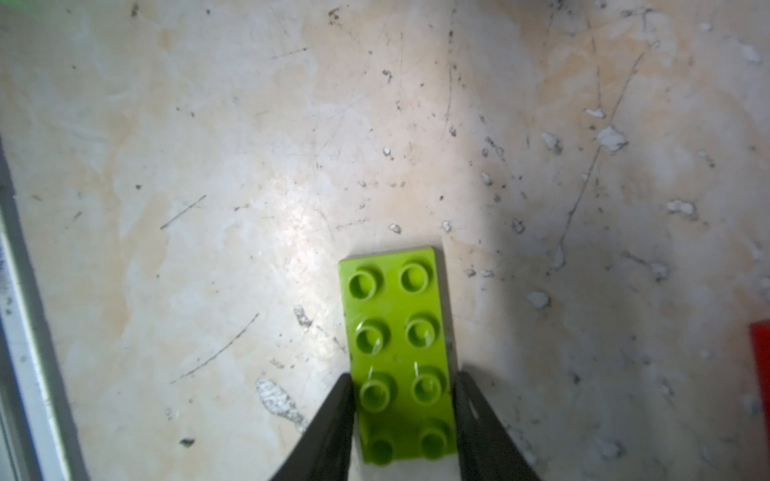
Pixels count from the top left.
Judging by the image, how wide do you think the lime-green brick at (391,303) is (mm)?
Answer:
31 millimeters.
